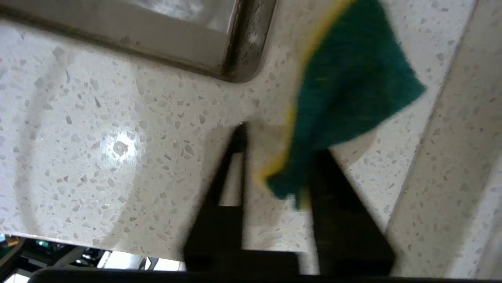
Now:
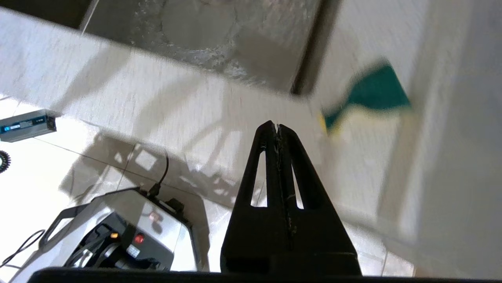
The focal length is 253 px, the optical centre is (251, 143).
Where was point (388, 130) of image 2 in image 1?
[397, 143]
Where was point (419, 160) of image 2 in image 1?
[460, 228]
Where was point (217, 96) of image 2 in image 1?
[21, 91]
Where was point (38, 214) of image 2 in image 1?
out of view
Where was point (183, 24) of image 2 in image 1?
out of view
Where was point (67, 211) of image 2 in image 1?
out of view
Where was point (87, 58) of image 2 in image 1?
out of view
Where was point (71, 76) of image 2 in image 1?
out of view
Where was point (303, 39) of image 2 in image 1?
out of view
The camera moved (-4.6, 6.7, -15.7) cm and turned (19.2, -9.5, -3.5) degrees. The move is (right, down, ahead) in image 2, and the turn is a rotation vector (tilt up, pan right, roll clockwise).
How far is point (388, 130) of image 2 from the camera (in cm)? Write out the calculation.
In image 1: (397, 143)
Lens distortion: small
Corrected for the turn = (397, 143) rotated by (-19.2, 9.5, 3.5) degrees = (470, 250)
Disparity in y = 250 - 130 = 120 px
Pixels from centre = 250 - 143 = 107 px
Depth = (focal length · move down - pixels from centre · move ahead) / disparity = (253 · 6.7 - 107 · (-15.7)) / 120 = (1695.1 - (-1679.9)) / 120 = 3375 / 120 = 28.1 cm
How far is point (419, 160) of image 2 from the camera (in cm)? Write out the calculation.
In image 1: (460, 228)
Lens distortion: small
Corrected for the turn = (460, 228) rotated by (-19.2, 9.5, 3.5) degrees = (599, 394)
Disparity in y = 394 - 160 = 234 px
Pixels from centre = 394 - 143 = 251 px
Depth = (focal length · move down - pixels from centre · move ahead) / disparity = (253 · 6.7 - 251 · (-15.7)) / 234 = (1695.1 - (-3940.7)) / 234 = 5635.8 / 234 = 24.1 cm
